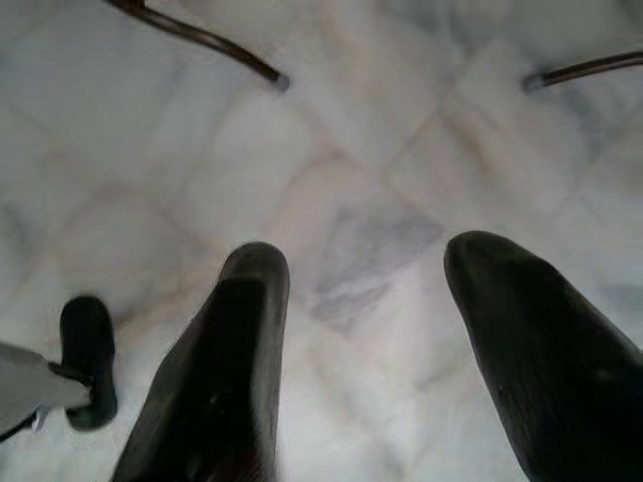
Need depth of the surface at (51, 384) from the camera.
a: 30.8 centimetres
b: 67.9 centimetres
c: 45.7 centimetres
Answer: c
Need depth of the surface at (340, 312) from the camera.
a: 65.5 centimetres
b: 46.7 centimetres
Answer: a
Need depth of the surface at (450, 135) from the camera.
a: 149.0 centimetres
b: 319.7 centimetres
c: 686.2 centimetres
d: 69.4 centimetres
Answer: d
